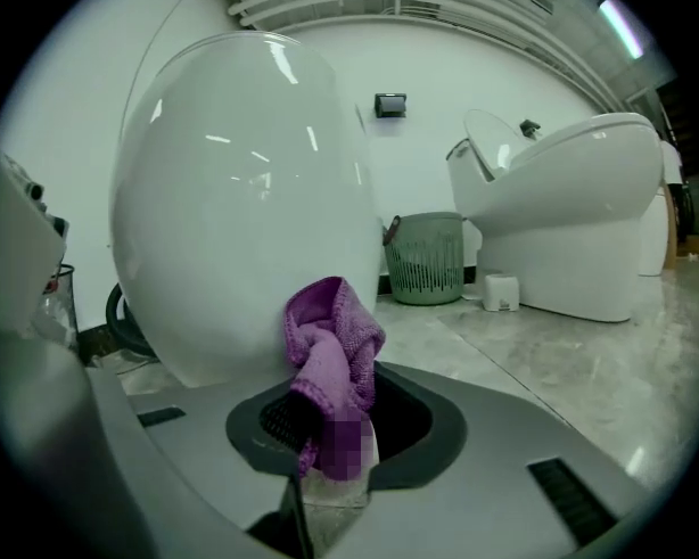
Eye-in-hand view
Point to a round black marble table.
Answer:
The camera can't see the round black marble table from here.
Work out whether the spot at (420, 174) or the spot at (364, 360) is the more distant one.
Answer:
The spot at (420, 174)
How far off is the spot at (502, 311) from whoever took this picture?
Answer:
39.6 cm
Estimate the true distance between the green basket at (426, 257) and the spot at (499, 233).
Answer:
29.2 cm
